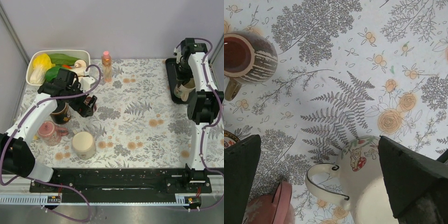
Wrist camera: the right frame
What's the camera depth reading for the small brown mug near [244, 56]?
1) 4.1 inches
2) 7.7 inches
2) 7.7 inches
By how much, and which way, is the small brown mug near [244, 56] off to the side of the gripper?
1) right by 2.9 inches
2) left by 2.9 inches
2) left by 2.9 inches
